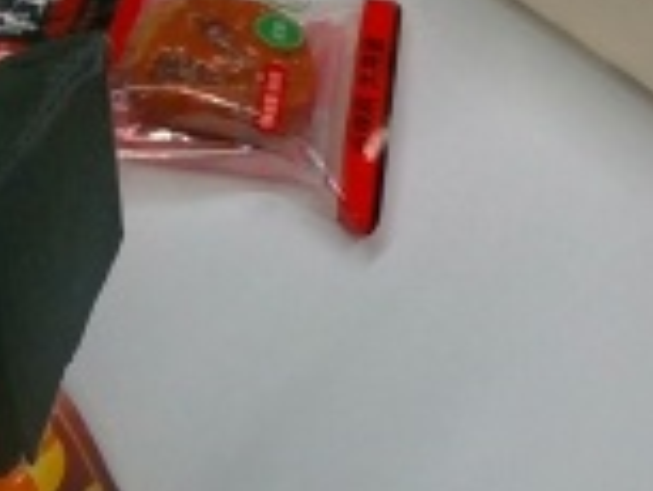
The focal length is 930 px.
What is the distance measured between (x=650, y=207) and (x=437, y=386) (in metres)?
0.106

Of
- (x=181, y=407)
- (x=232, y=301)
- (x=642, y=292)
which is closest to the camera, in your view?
(x=181, y=407)

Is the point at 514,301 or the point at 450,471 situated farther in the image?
the point at 514,301

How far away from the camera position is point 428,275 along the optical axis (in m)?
0.282

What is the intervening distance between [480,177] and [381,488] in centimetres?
11.2

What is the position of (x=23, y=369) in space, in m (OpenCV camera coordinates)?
(-0.026, 0.010, 0.082)

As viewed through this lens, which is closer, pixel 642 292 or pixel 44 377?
pixel 44 377

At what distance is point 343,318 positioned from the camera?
0.270m

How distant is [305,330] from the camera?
0.266 meters

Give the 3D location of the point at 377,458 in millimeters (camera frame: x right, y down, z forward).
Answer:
(13, 55, 248)

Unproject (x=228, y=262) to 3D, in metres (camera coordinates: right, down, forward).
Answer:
(-0.029, 0.004, 0.274)

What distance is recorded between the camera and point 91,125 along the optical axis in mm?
95

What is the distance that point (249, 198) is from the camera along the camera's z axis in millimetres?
288

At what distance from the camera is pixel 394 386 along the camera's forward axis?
26.0 cm

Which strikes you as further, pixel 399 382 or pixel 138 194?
pixel 138 194

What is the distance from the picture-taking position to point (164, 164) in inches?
11.18

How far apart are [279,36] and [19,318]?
0.233m

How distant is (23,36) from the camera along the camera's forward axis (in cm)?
29.7

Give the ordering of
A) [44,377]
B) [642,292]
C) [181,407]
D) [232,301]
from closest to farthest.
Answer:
[44,377] < [181,407] < [232,301] < [642,292]

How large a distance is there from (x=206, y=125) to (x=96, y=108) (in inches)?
7.25

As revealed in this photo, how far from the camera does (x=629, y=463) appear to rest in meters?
0.258

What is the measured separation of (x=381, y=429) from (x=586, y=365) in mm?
66

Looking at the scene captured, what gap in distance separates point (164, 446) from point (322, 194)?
0.296ft
